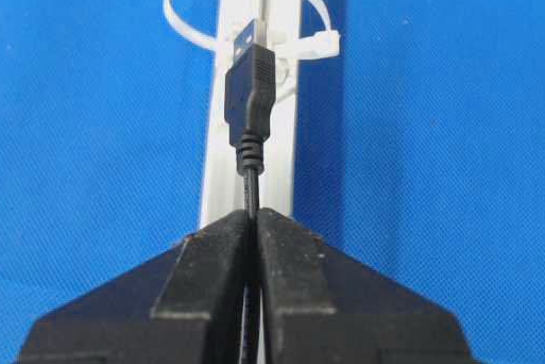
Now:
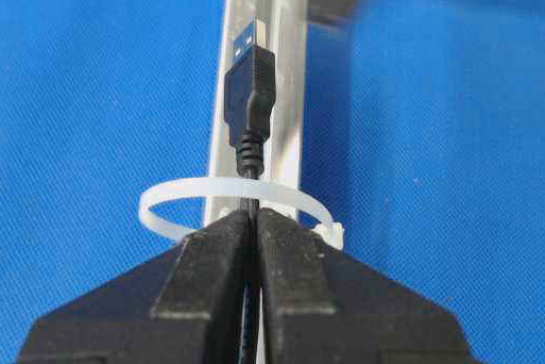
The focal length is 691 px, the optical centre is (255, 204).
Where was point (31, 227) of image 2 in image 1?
[64, 57]
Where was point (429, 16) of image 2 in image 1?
out of view
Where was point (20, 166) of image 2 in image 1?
[52, 6]
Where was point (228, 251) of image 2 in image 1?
on the gripper
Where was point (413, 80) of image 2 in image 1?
out of view
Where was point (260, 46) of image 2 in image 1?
moved
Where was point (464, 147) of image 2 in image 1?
out of view
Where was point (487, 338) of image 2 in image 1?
[466, 154]
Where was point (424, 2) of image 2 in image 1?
out of view
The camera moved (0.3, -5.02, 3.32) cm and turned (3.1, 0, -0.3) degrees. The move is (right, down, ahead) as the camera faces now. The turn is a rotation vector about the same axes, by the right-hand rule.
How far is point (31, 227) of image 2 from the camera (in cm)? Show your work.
Same point in image 1: (64, 57)
Lens distortion: small
Corrected for the turn = (64, 57) rotated by (-3.1, 0, 0.3) degrees = (67, 95)
Disparity in y = 95 − 227 = -132 px
Pixels from centre = 95 − 204 = -109 px
Depth = (focal length × move down − pixels from centre × move ahead) / disparity = (691 × (-5.02) − (-109) × 3.32) / (-132) = (-3468.82 − (-361.88)) / (-132) = -3106.94 / (-132) = 23.5 cm
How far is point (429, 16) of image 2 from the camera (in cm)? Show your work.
Same point in image 1: out of view, so can't triangulate
Estimated depth ≈ 29.0 cm
